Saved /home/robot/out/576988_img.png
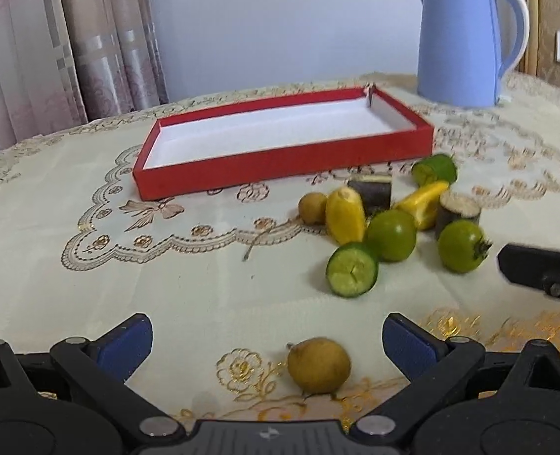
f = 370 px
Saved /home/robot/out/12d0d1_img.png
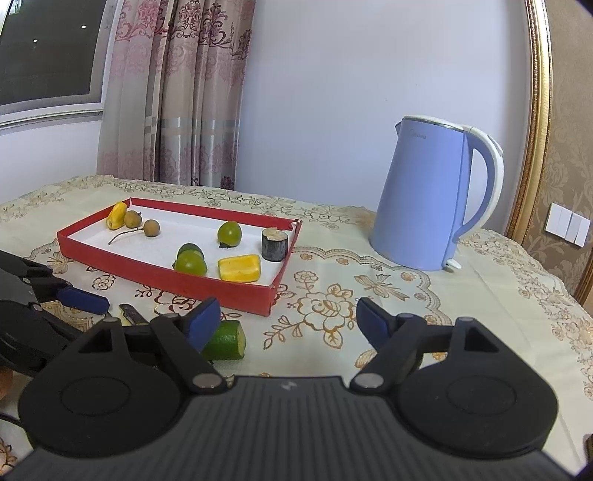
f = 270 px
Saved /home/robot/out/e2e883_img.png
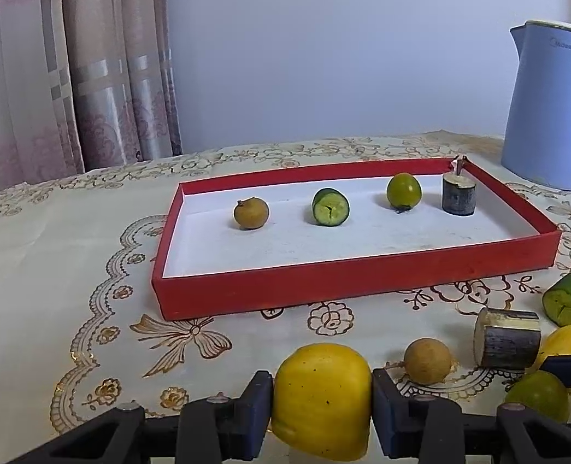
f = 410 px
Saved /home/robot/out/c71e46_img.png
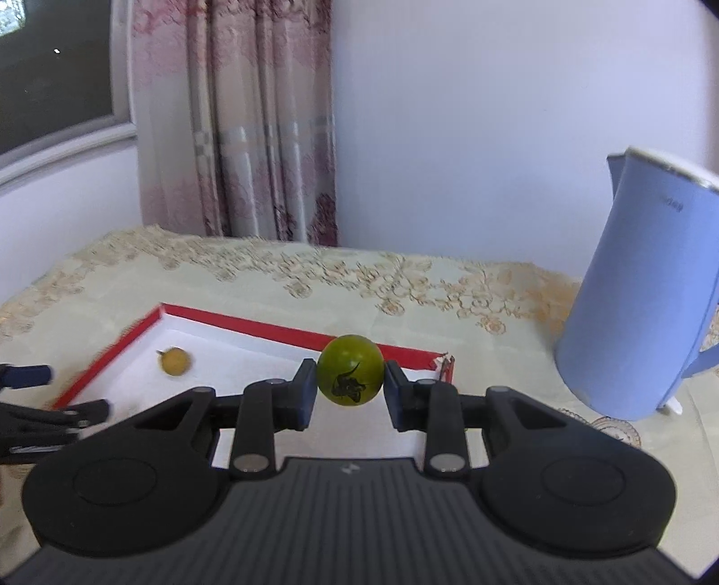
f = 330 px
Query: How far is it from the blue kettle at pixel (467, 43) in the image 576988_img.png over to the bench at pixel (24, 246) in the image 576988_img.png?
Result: About 66.8 centimeters
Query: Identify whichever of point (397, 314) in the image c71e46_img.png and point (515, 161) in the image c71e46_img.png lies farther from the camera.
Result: Point (515, 161) in the image c71e46_img.png
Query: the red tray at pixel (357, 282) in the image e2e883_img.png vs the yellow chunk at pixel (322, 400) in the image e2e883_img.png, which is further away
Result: The red tray
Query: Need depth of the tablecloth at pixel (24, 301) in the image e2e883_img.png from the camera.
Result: About 30.1 centimeters
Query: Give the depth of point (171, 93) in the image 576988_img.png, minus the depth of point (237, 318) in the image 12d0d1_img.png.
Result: 111.9 centimeters
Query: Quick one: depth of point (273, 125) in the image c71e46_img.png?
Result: About 88.8 centimeters
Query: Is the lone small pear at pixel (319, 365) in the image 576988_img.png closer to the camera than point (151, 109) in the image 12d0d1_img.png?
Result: Yes
